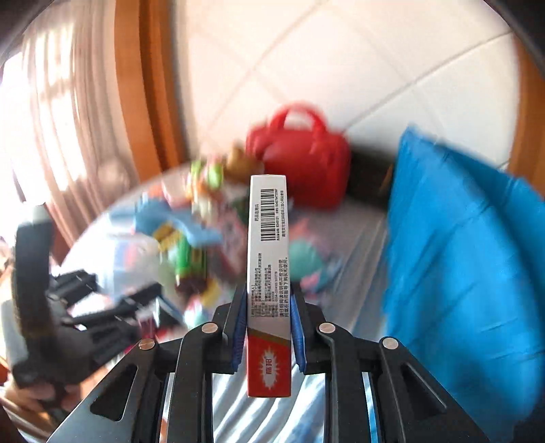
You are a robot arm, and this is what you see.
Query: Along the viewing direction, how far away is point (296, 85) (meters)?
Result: Close to 0.623 m.
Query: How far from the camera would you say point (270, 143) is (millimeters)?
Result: Somewhere near 521 mm.
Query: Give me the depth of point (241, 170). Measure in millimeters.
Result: 497 mm, roughly.
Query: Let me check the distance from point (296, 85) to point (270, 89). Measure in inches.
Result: roughly 4.1 in
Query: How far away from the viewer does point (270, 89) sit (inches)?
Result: Roughly 26.4 in from the viewpoint.
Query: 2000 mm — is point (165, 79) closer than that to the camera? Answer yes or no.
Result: Yes.
